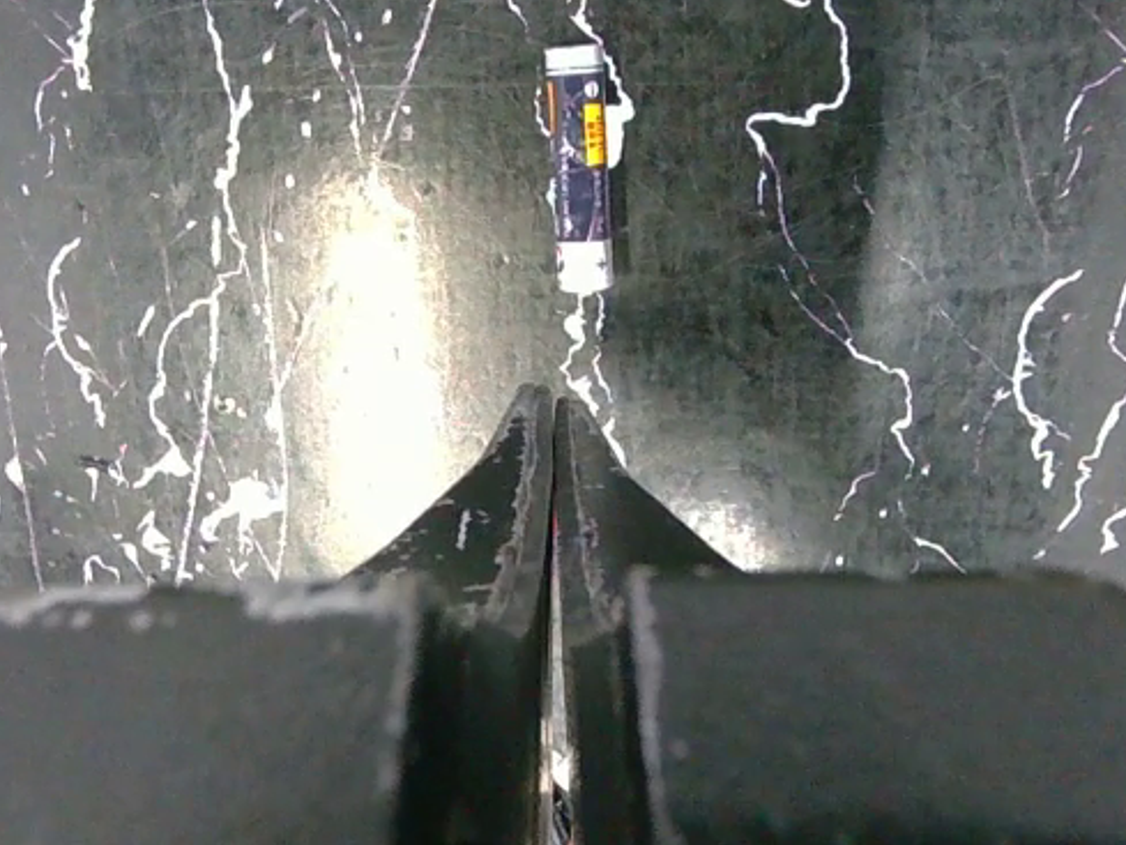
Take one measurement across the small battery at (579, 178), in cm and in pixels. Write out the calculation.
Actual size ≈ 4.5 cm
Edge pixels: (574, 47), (584, 293)
Apparent size = √((584 - 574)² + (293 - 47)²) = 246 px
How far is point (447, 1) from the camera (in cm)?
15.9
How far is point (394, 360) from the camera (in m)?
0.178
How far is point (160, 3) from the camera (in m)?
0.167
